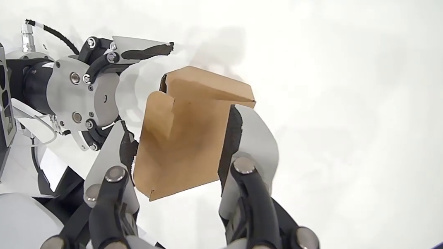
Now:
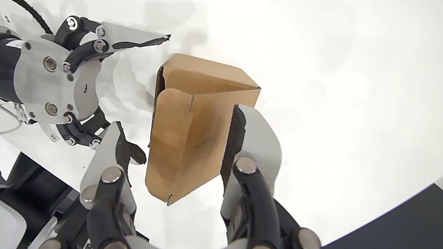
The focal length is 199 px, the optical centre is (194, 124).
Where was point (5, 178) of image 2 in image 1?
[53, 189]
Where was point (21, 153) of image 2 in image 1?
[68, 167]
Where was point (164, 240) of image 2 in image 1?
out of view
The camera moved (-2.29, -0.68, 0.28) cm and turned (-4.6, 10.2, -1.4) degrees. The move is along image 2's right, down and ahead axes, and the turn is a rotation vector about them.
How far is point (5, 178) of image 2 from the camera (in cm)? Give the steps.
Same point in image 1: (53, 189)
Lens distortion: too large to triangulate
Depth ~ 75.6 cm
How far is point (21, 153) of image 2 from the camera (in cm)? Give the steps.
Same point in image 1: (68, 167)
Lens distortion: too large to triangulate
Depth ~ 70.5 cm
